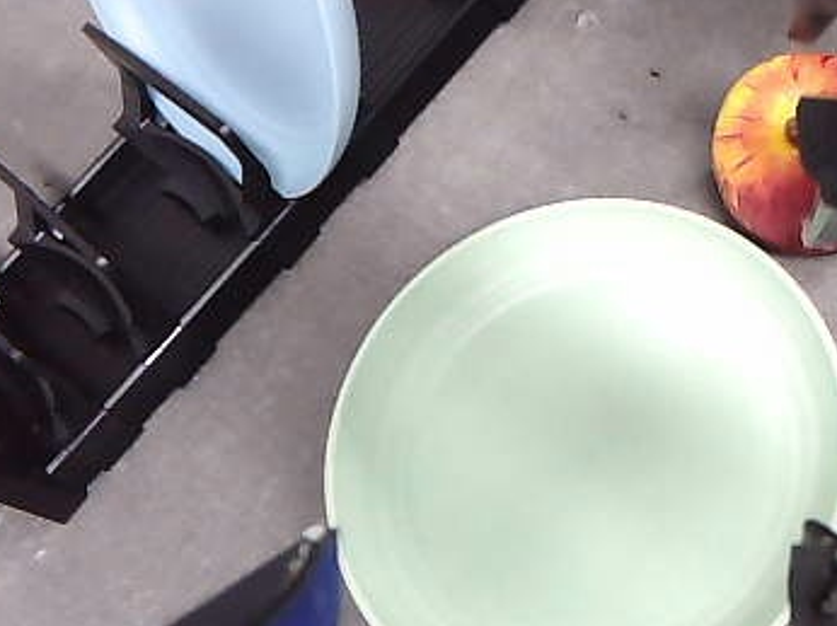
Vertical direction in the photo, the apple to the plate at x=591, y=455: down.
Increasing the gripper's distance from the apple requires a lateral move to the left.
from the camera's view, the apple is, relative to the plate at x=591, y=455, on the right.
